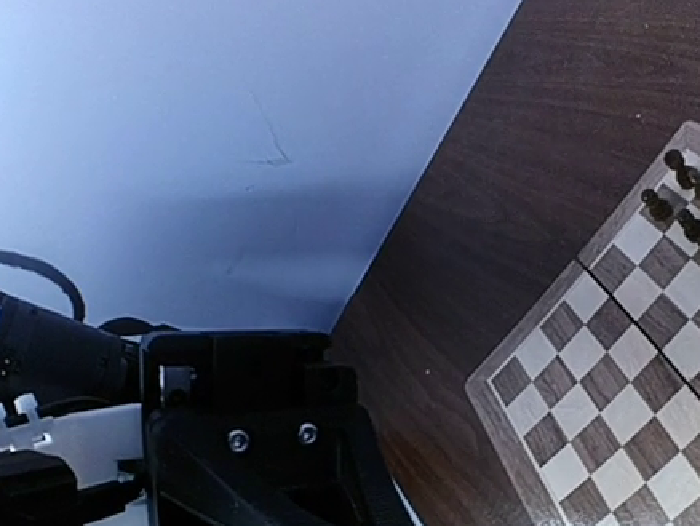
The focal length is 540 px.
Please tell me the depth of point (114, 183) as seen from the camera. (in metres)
0.606 m
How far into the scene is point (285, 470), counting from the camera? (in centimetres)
14.4 cm
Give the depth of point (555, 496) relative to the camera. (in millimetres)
329 mm
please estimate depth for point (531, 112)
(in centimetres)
54.9 cm
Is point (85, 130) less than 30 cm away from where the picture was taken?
No
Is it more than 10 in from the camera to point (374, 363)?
Yes
